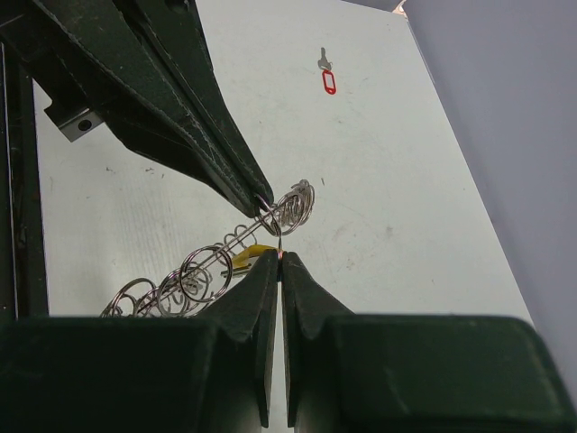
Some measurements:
Prompt: Let me know the depth of point (70, 166). Tell me briefly.
Response: 37.8 cm from the camera.

Prompt: What depth would a depth sensor at the camera report for point (563, 265)? Tell me briefly.
Response: Depth: 57.9 cm.

Prompt: How far away from the viewer does point (435, 216) sit? Answer in a sentence.
Response: The depth is 60.0 cm.

Prompt: What is the distance between the camera and point (444, 133)? Tell me briefly.
Response: Maybe 69.7 cm.

Prompt: How far does point (92, 204) lie from the point of view of this shot? Answer in a sentence.
Response: It's roughly 37.4 cm from the lens.

Prompt: what depth is point (347, 122) at
Tell me briefly.
Response: Depth: 58.9 cm.

